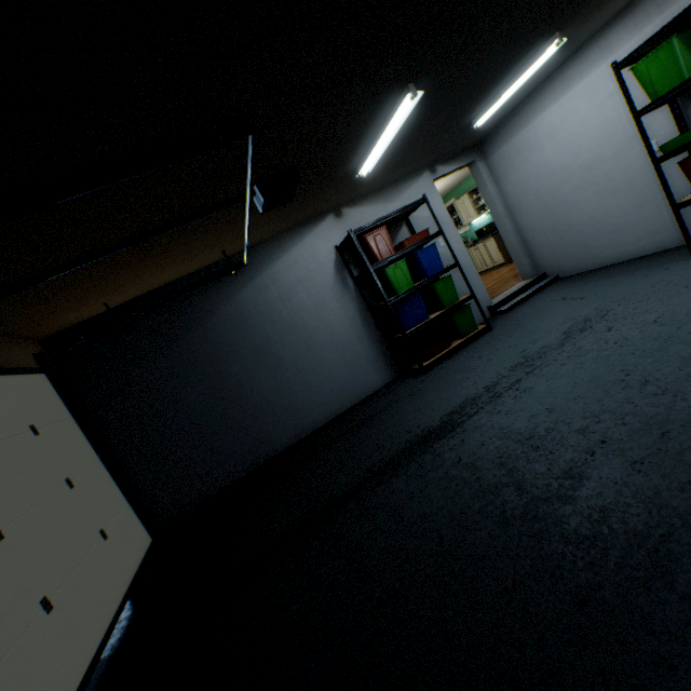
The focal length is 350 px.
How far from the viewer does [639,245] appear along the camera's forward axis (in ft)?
14.0

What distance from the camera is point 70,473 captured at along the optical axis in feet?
9.66

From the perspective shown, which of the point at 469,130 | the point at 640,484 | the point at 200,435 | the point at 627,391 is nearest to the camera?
the point at 640,484

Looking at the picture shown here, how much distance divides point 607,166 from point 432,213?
82.4 inches

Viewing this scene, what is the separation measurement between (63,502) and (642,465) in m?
3.72

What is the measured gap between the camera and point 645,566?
113 cm

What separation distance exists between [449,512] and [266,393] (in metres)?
2.99

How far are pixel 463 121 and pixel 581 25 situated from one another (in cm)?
123

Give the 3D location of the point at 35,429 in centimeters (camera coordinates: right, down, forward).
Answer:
(-254, 68, 283)

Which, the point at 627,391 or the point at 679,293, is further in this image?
the point at 679,293

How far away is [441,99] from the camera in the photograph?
3213 millimetres

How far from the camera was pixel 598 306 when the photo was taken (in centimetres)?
349

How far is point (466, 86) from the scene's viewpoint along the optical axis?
3238 mm

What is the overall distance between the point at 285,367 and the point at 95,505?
2.30 meters

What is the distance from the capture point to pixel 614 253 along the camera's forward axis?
4562mm

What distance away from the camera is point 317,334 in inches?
181

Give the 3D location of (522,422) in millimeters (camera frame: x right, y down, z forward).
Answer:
(1154, 504, 2258)

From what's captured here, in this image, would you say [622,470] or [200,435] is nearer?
[622,470]

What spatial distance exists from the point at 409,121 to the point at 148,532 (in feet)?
16.1

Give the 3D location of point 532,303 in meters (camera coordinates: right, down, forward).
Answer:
(2.62, -0.58, 4.83)

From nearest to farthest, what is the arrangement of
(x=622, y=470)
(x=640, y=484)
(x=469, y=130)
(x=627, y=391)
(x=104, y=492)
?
(x=640, y=484)
(x=622, y=470)
(x=627, y=391)
(x=104, y=492)
(x=469, y=130)

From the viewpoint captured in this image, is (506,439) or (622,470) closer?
(622,470)

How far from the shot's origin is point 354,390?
185 inches
